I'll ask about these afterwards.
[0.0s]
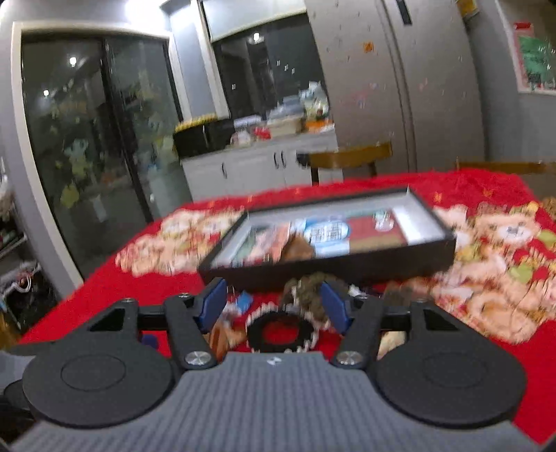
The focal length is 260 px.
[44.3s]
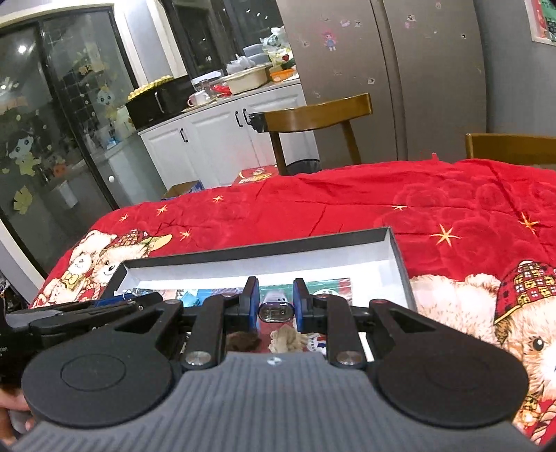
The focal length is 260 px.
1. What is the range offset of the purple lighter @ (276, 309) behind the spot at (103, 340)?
6.0 centimeters.
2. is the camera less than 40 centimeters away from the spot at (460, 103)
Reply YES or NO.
NO.
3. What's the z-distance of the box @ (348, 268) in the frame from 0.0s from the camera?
27.4 centimeters.
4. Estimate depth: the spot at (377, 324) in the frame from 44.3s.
7.6 centimeters.
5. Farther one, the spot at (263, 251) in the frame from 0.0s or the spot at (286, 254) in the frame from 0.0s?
The spot at (263, 251) in the frame from 0.0s.
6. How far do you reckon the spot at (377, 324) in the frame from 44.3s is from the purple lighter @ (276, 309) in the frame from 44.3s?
5.1 centimeters.
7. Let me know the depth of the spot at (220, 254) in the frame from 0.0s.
39.5 centimeters.
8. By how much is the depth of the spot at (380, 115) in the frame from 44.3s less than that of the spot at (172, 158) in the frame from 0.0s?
121.3 centimeters.
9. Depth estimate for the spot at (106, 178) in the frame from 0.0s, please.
156.8 centimeters.
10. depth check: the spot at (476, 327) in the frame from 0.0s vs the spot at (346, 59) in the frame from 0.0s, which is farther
The spot at (346, 59) in the frame from 0.0s.
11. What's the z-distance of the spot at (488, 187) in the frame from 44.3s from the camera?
25.2 centimeters.
